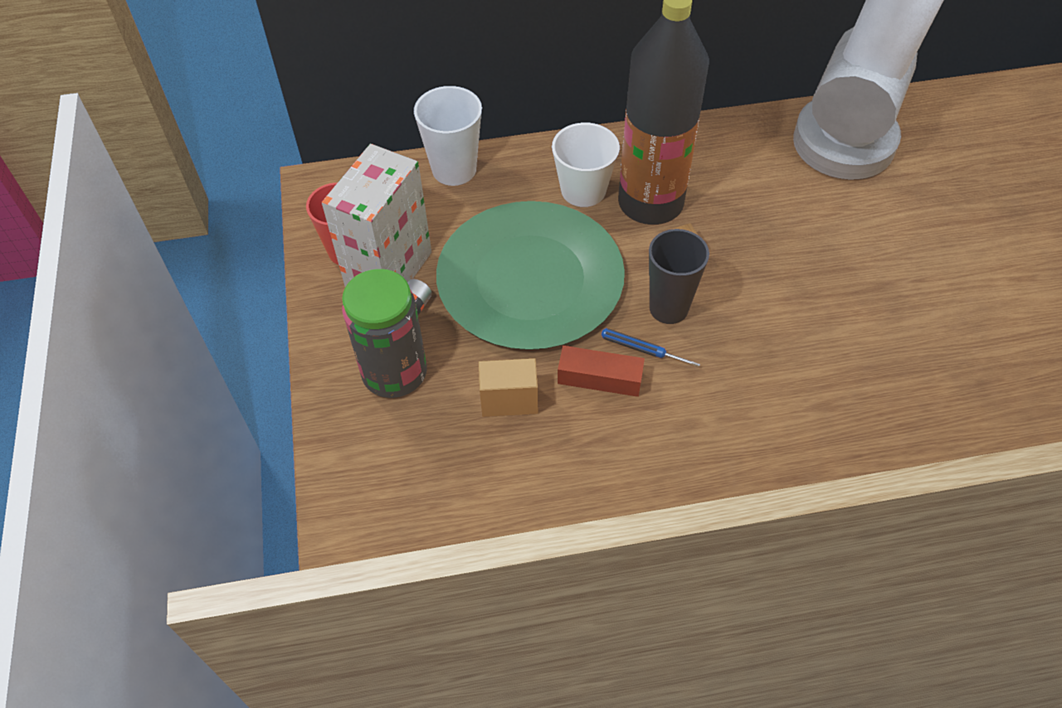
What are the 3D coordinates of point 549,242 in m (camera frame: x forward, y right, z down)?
(1.256, 0.024, -0.143)

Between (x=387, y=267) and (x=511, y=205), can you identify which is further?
(x=511, y=205)

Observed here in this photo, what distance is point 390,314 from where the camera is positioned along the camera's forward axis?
1012 mm

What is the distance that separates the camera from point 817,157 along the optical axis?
130.6cm

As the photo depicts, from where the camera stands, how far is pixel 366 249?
3.670 ft

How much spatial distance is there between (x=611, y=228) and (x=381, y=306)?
1.255 feet

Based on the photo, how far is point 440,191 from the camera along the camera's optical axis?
131.4 centimetres

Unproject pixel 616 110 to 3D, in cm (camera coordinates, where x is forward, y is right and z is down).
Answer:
(173.7, 15.2, -43.2)

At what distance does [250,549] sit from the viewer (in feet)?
5.77

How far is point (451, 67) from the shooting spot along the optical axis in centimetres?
159.5

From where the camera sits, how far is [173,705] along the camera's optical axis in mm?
1209

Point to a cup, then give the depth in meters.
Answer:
(671, 286), 1.114 meters

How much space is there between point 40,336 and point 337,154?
0.80 m

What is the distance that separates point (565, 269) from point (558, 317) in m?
0.08

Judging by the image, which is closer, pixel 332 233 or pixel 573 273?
pixel 332 233

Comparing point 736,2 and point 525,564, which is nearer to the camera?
point 525,564

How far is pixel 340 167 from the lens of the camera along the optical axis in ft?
4.40

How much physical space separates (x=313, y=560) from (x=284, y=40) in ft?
2.80
